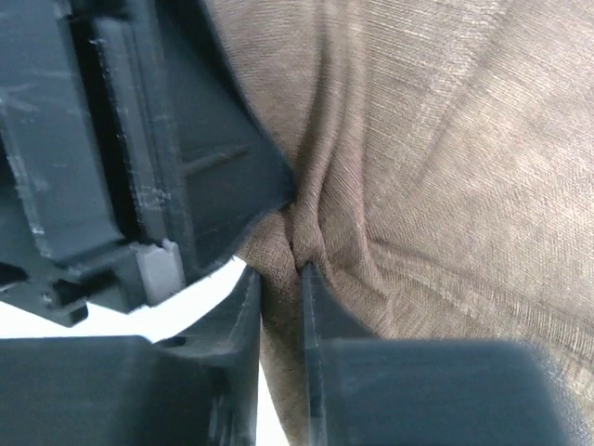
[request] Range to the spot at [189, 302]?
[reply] 0.170 m.
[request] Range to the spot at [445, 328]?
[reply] 0.141 m.
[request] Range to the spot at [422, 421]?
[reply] 0.029 m.
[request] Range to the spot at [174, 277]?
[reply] 0.068 m.
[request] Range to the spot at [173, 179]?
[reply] 0.064 m.
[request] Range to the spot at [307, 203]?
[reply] 0.137 m.
